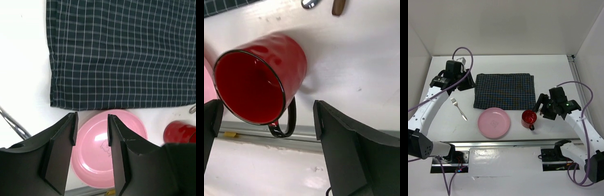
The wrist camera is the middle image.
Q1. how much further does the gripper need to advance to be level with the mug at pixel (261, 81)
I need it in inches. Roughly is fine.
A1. I'd say 4 inches.

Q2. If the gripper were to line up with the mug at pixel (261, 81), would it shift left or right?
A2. Going by the photo, left.

